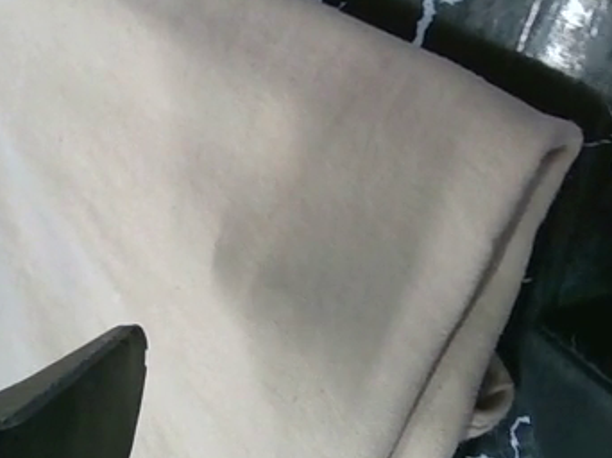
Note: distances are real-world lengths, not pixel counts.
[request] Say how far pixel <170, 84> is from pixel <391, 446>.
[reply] Somewhere around 3.7 inches.
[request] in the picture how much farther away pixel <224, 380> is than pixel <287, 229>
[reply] Pixel <224, 380> is farther by 1.3 inches.
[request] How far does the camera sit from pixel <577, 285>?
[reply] Looks like 5.4 inches.
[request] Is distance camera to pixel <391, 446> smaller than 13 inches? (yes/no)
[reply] Yes.
